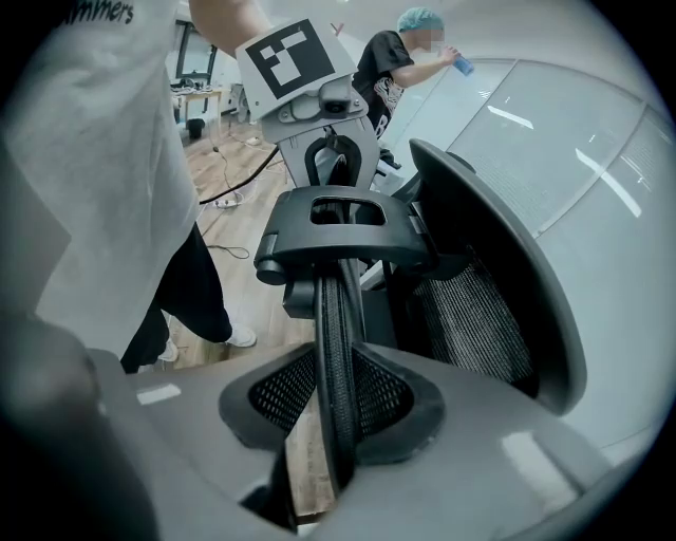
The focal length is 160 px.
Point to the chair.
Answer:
(496, 264)

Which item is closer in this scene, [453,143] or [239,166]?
[453,143]

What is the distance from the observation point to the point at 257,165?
161.1 centimetres

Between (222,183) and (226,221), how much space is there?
21.86 inches

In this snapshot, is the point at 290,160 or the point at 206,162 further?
the point at 206,162

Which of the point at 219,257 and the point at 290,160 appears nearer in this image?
the point at 290,160

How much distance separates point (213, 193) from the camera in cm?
115.7

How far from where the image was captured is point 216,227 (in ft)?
3.368

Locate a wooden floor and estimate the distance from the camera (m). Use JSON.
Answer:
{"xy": [228, 180], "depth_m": 1.312}

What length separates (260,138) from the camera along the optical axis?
2.005 meters

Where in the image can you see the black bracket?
(343, 230)

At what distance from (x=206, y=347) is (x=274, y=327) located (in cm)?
40.2

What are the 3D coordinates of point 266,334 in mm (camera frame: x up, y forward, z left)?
(-385, 855, 418)

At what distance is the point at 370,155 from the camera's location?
15.5 centimetres

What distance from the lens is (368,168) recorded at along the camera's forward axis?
0.164m

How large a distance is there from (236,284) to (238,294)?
6.7 centimetres

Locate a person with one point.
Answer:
(396,63)

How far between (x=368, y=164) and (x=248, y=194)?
1571 millimetres

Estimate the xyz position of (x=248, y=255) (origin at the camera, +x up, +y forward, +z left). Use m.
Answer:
(0.099, 1.050, 0.635)

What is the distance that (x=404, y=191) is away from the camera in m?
1.054

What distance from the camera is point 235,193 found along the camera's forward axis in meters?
1.255
